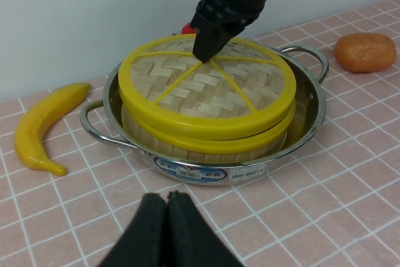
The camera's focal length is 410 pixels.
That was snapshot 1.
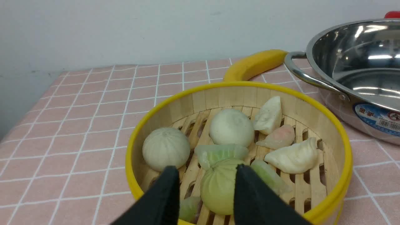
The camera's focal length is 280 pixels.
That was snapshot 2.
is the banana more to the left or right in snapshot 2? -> right
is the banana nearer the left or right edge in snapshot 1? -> left
